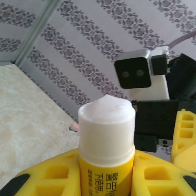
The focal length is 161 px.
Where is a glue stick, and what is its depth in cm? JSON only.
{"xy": [106, 143], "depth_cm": 6.1}
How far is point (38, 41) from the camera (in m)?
0.748
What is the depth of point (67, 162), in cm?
7.5
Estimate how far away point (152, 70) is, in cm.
18.4
